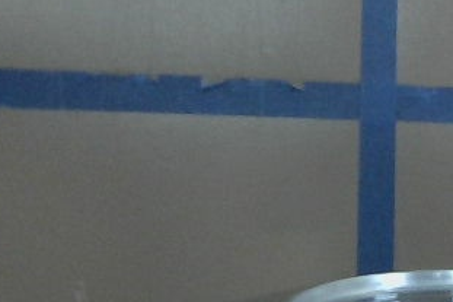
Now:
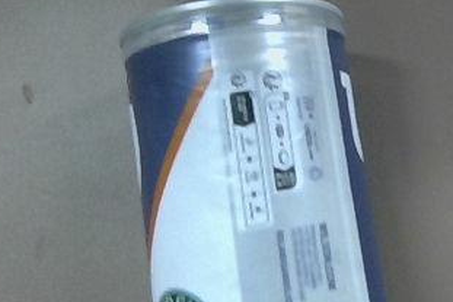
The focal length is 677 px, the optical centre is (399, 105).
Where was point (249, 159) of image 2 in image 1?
out of view
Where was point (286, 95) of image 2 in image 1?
out of view
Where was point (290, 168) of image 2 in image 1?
out of view
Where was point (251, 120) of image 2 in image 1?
out of view
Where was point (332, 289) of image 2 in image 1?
out of view
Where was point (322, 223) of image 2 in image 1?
out of view
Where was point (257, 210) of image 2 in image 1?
out of view
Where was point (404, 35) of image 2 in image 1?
out of view
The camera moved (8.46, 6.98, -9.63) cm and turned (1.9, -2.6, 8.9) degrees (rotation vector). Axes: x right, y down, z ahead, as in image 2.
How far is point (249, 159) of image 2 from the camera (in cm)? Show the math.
Same point in image 1: out of view, so can't triangulate
Depth ≈ 20.2 cm
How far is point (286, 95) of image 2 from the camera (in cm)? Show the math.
Same point in image 1: out of view, so can't triangulate
Depth ≈ 20.6 cm
